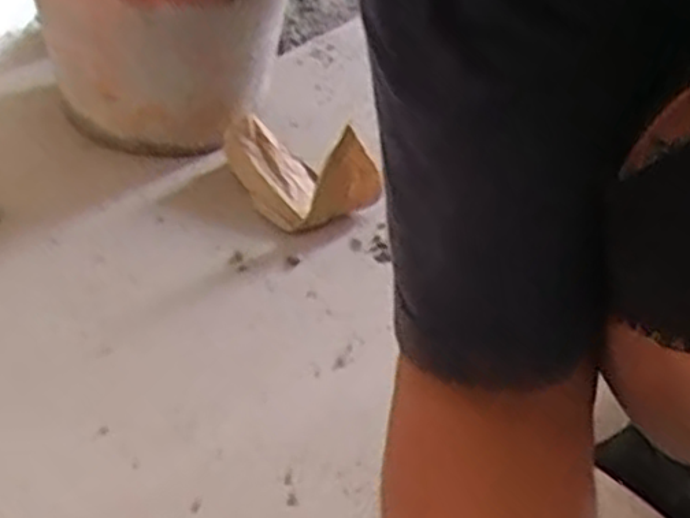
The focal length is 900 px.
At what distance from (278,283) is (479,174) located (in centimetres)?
42.8

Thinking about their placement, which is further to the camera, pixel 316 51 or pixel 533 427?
pixel 316 51

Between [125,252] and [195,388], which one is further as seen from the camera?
[125,252]

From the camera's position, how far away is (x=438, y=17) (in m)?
0.262

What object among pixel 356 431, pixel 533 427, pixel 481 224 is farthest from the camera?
pixel 356 431

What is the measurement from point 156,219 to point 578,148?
0.525 metres

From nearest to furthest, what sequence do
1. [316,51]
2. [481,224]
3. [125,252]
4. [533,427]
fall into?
[481,224], [533,427], [125,252], [316,51]

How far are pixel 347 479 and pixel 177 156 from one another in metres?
0.368

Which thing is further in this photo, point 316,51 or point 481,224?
point 316,51

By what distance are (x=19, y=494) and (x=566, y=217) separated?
0.398m

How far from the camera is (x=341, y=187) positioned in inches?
29.48

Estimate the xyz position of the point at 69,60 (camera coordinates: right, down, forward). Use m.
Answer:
(-0.235, -0.169, 0.777)

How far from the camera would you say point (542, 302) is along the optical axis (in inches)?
11.19

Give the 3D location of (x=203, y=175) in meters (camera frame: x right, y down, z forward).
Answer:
(-0.125, -0.074, 0.801)

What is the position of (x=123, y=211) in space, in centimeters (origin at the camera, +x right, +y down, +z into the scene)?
(-18.2, -3.9, 74.6)

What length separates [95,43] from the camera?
0.744 metres

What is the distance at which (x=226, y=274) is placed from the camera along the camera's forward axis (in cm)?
70.2

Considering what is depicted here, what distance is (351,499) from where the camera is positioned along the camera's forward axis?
0.547 m

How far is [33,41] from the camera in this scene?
0.958 metres

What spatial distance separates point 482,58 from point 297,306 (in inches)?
17.26

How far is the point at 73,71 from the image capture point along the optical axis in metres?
0.779

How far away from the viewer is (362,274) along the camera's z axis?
0.715 metres

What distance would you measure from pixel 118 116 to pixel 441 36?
0.556 m
